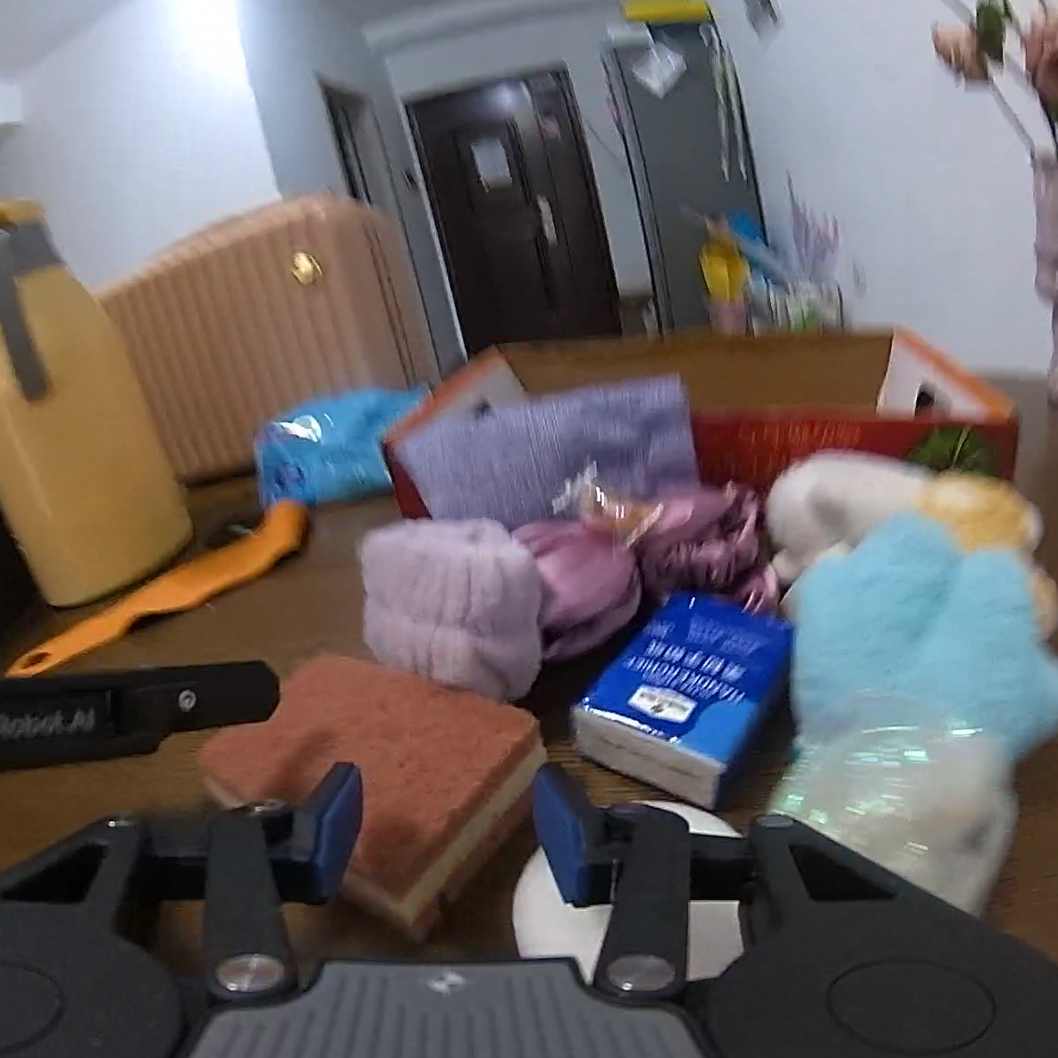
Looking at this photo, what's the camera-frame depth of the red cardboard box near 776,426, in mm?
about 267 mm

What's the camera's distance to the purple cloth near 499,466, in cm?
about 28.8 cm

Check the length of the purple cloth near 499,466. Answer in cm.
about 12.7 cm

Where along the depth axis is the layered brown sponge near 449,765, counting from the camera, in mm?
about 185 mm

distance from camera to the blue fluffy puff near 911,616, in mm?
about 151 mm

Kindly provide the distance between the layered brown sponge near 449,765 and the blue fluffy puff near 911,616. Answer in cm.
about 13.8 cm

